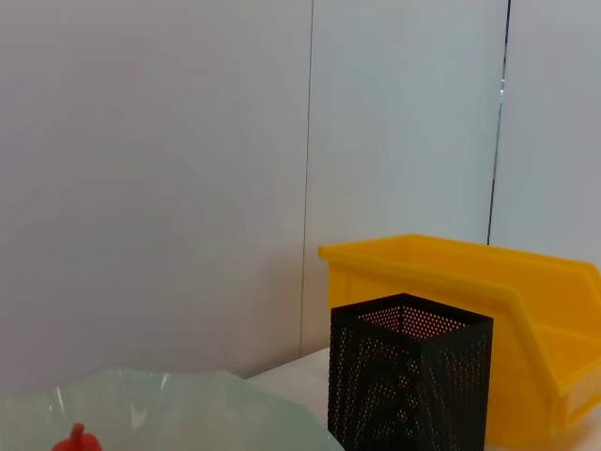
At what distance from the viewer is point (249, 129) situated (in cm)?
49.4

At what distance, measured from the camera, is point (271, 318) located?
547mm

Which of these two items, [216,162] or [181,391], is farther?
[216,162]

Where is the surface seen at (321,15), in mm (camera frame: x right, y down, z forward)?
(26, -199, 541)

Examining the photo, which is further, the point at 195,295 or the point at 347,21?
the point at 347,21

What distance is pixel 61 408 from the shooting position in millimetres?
349

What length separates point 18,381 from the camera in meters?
0.38

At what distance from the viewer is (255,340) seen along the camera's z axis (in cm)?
53.5

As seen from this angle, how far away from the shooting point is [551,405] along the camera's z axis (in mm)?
369

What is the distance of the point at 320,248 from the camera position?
501mm

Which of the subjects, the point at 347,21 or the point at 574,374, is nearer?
the point at 574,374

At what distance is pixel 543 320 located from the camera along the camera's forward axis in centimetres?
49.0

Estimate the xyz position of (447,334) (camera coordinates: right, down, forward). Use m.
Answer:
(0.085, 0.059, 0.318)

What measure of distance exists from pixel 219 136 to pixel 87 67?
0.12 meters

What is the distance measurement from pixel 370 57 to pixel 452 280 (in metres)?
0.29

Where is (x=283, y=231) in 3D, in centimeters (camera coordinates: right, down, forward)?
(-1.1, 0.4, 54.2)

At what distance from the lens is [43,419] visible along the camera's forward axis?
0.34 metres

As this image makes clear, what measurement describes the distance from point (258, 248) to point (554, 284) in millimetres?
254

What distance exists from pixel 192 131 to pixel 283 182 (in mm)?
113

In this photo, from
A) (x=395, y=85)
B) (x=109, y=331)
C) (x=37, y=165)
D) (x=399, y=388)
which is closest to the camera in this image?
(x=399, y=388)

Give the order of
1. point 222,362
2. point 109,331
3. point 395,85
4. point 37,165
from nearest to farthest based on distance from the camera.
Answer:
point 37,165 < point 109,331 < point 222,362 < point 395,85

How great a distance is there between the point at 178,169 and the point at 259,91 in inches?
4.19

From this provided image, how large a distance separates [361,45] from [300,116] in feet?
0.37
